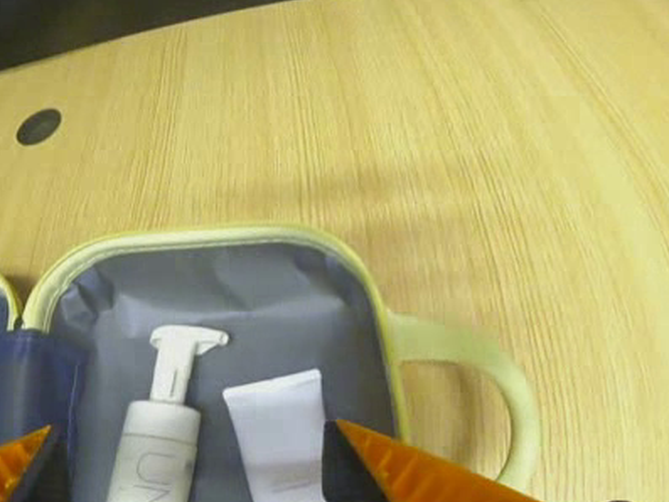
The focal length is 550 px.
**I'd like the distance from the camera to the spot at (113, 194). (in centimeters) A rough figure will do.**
Looks like 42 cm.

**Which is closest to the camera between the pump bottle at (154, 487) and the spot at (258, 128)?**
It's the pump bottle at (154, 487).

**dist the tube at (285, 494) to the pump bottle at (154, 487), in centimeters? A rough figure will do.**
Roughly 7 cm.

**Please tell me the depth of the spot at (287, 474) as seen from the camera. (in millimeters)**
Roughly 280 mm from the viewpoint.

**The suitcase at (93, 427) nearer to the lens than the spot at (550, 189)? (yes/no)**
yes

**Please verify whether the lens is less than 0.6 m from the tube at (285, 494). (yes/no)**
yes

